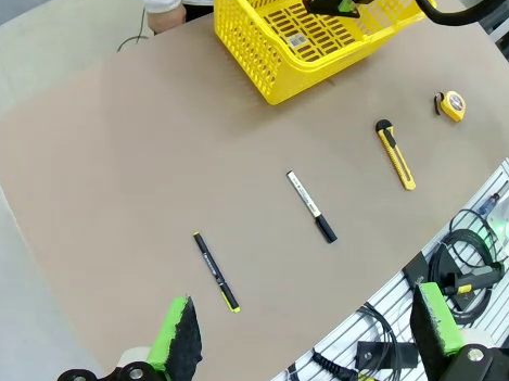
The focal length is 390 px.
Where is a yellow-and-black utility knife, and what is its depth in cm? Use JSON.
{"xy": [383, 128], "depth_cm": 72.6}
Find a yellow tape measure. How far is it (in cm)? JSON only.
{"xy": [448, 103], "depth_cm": 78.7}
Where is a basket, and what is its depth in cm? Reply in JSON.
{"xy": [321, 41], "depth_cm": 75.3}
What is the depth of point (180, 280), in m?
0.557
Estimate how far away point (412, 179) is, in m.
0.714
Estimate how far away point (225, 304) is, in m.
0.564
